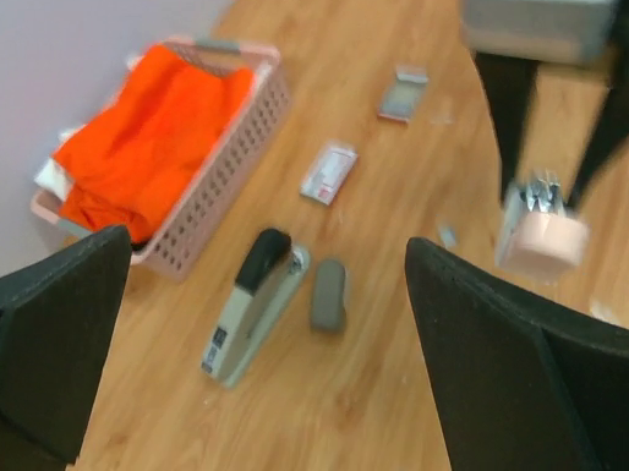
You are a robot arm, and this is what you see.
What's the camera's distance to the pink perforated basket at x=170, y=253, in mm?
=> Roughly 497 mm
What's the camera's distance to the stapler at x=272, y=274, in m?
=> Roughly 0.442 m
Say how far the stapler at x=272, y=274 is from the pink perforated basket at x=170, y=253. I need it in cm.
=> Roughly 11.9 cm
